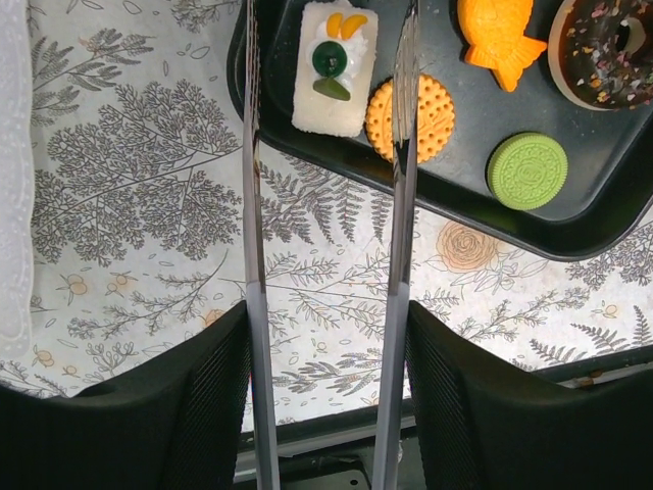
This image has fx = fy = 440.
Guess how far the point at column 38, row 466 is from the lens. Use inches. 1.7 inches
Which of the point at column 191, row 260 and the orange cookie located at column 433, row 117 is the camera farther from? the point at column 191, row 260
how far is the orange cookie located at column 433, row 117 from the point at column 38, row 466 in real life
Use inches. 8.9 inches
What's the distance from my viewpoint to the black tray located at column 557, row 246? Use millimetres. 253 millimetres
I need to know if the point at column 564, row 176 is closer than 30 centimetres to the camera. yep
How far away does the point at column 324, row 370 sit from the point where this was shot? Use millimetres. 313 millimetres
